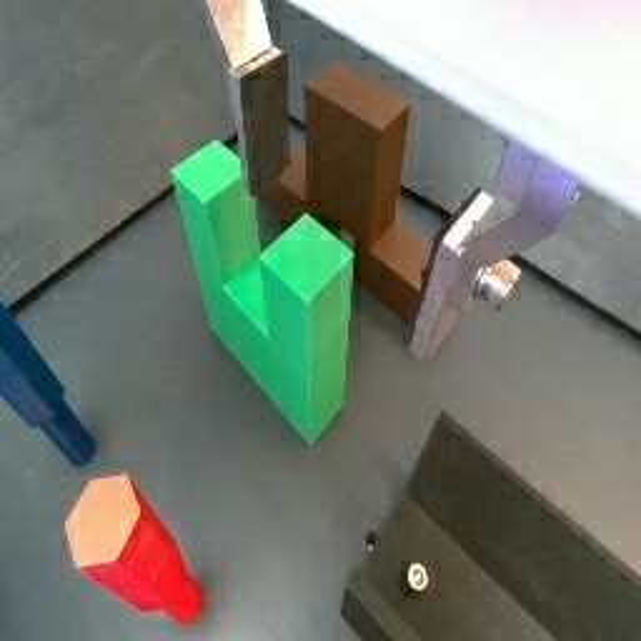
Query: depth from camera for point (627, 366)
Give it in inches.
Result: 10.4 inches
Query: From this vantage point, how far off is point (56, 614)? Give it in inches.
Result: 7.7 inches
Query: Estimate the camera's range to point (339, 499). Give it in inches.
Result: 8.8 inches
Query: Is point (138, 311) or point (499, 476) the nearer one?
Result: point (499, 476)
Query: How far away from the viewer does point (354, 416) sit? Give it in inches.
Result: 9.8 inches
